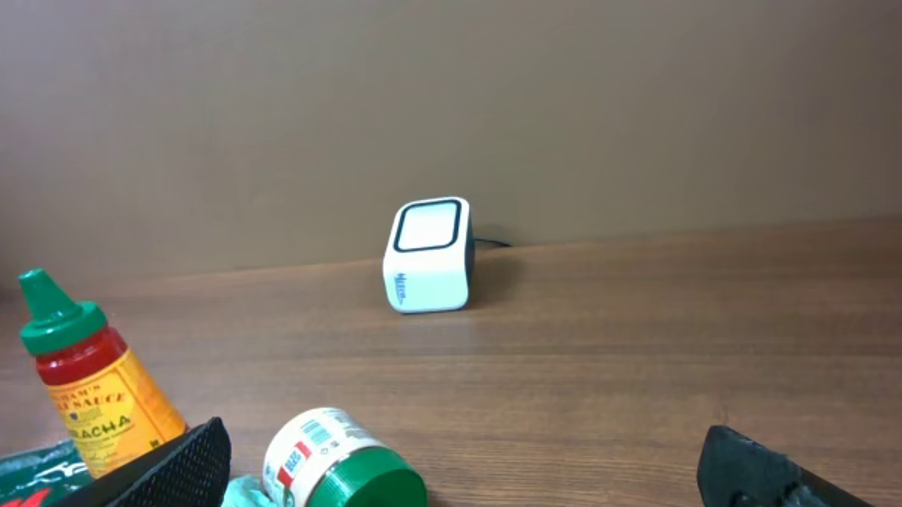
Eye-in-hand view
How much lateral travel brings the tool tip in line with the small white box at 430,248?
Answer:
0.038 metres to the left.
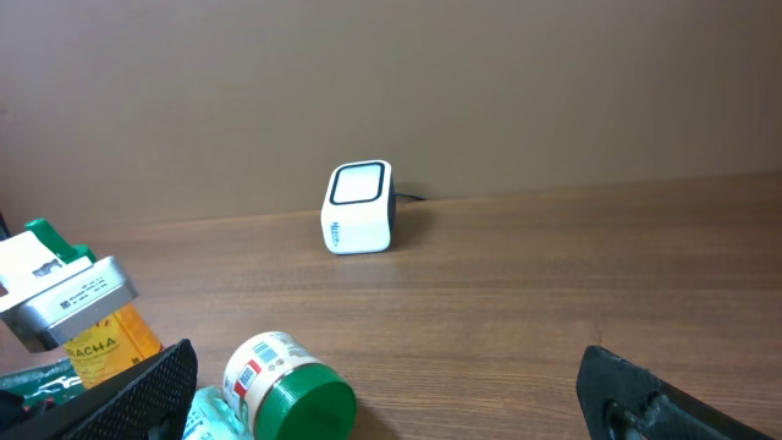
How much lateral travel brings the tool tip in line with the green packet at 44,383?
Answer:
0.321 metres to the left.
